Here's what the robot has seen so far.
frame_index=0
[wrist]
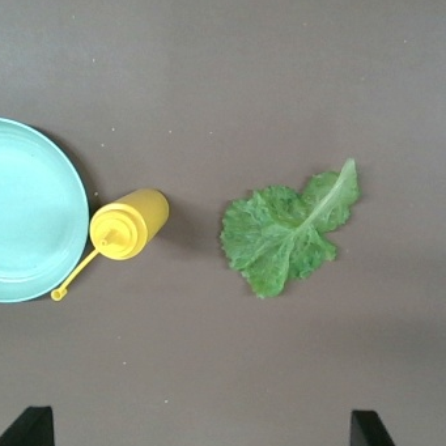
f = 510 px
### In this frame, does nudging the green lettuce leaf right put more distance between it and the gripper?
yes

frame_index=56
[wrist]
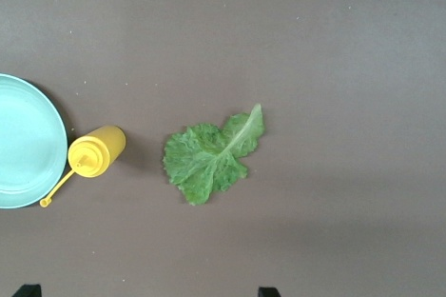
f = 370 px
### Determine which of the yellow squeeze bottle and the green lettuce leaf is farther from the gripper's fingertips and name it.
the green lettuce leaf

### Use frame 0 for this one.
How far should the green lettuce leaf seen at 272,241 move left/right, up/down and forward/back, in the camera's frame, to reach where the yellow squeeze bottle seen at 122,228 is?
12.8 cm to the left, 1.1 cm up and 13.8 cm back

